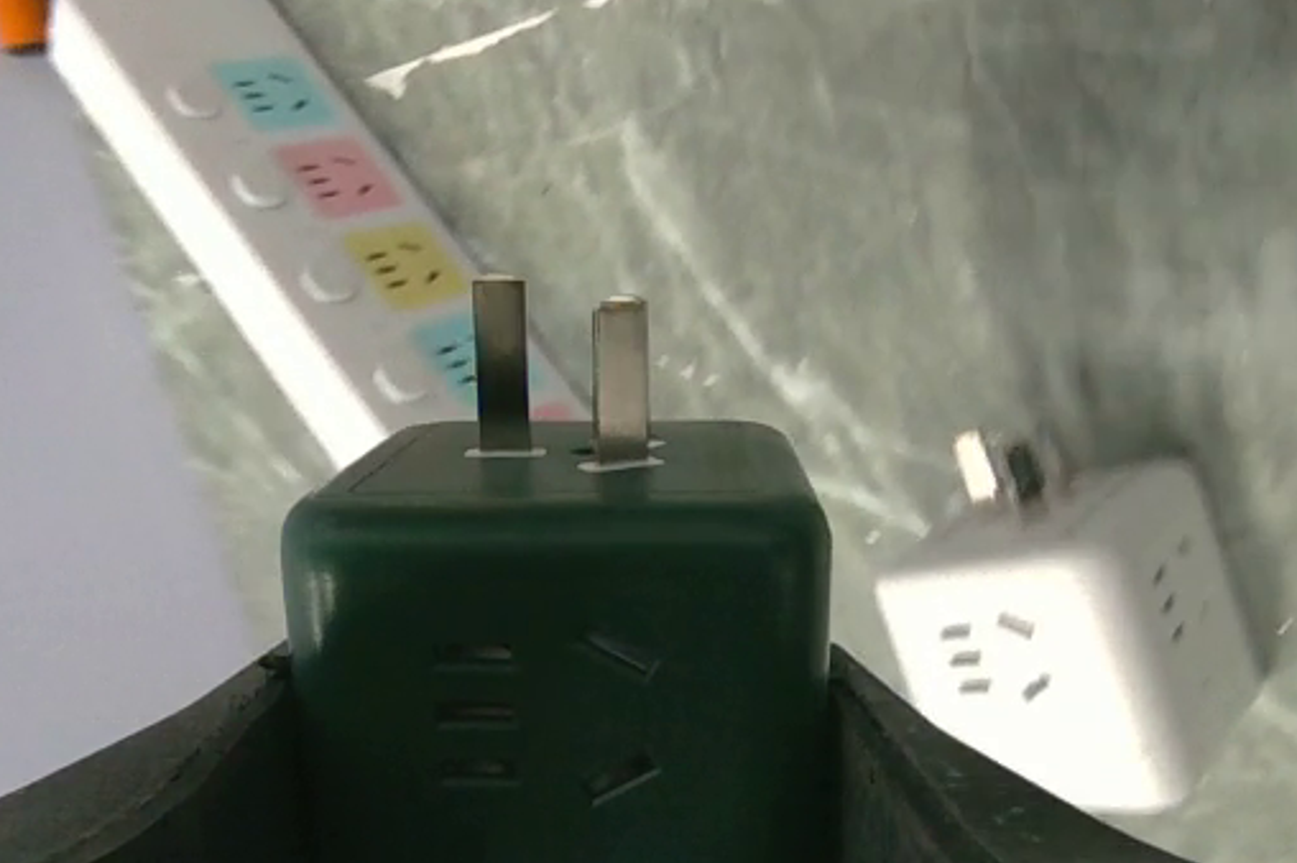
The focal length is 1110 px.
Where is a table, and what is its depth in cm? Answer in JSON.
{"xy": [1211, 162], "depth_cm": 21.7}
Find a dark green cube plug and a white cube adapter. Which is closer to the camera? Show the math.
Dark green cube plug: at (552, 598), depth ≈ 10.7 cm
White cube adapter: at (1081, 634), depth ≈ 21.2 cm
Comparison: 10.7 < 21.2
Answer: dark green cube plug
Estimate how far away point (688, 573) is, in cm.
10.6
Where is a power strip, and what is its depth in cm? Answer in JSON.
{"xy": [317, 190], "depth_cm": 36.9}
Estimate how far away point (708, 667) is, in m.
0.11
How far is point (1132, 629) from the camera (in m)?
0.21
